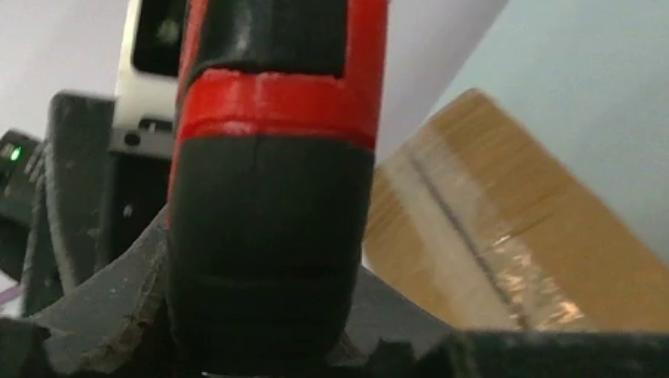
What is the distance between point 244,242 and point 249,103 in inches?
0.51

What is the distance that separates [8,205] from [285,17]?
10.06 inches

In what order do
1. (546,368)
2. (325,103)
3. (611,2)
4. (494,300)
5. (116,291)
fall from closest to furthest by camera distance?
(546,368) → (325,103) → (116,291) → (494,300) → (611,2)

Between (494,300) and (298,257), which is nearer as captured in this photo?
(298,257)

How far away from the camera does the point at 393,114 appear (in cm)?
94.7

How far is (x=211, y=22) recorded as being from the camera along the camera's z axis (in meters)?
0.060

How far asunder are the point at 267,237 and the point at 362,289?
0.040 meters

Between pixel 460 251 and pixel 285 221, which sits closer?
pixel 285 221

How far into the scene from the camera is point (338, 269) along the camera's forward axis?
0.064m

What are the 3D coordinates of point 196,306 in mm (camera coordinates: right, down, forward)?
(-14, 12, 63)

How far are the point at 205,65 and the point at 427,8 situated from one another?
92.4 cm

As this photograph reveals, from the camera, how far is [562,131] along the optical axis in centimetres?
70.9

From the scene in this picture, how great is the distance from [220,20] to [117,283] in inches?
1.98

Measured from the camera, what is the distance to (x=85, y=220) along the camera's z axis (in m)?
0.195

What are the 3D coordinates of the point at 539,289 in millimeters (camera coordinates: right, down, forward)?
(100, 50, 342)

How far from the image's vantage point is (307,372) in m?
0.071

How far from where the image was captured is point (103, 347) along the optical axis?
0.223 feet

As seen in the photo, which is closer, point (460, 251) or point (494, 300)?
point (494, 300)

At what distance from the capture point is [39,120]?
27.82 inches

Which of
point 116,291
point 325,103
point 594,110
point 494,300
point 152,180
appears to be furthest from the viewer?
point 594,110

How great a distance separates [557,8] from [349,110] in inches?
33.76

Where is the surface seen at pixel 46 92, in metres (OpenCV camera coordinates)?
(-0.337, -0.112, 0.704)

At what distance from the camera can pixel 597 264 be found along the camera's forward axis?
33.3 cm
